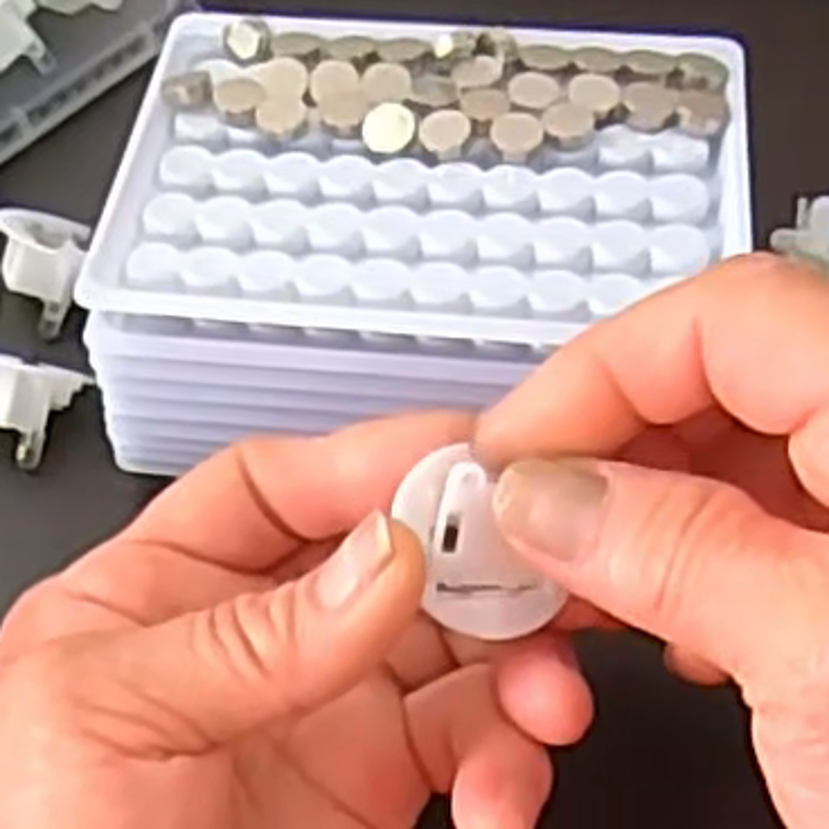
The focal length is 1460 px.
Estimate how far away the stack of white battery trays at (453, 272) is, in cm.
32.5
